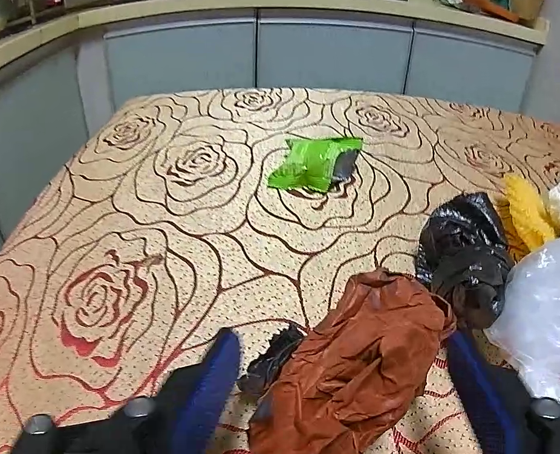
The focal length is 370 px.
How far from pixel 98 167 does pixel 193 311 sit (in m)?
0.194

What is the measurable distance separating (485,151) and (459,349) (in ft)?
0.968

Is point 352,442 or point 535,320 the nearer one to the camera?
point 352,442

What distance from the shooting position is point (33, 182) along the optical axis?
2.001 feet

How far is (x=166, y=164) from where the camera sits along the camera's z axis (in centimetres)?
29.9

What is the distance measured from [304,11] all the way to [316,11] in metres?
0.027

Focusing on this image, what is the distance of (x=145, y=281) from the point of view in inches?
7.86

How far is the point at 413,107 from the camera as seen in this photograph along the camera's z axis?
0.408 metres

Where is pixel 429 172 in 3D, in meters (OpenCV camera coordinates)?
(0.122, -0.046, 0.287)

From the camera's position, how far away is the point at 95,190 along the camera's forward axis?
0.274 meters

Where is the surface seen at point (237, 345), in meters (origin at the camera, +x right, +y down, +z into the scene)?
(-0.015, 0.038, 0.118)

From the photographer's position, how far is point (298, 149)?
0.266 meters

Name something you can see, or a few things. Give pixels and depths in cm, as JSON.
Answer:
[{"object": "green wrapper", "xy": [317, 164], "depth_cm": 25.6}, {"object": "kitchen counter", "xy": [281, 1], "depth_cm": 71.2}, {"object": "black bag", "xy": [465, 258], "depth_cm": 15.6}, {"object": "crumpled brown bag", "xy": [354, 378], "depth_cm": 9.9}, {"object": "rose-patterned table", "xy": [130, 215], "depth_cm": 24.7}]

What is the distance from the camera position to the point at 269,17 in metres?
0.736

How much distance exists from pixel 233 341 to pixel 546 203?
217 mm

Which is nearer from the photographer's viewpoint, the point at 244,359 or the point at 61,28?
the point at 244,359

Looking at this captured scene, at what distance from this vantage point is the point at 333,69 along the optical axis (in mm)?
811

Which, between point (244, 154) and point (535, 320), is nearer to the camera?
point (535, 320)
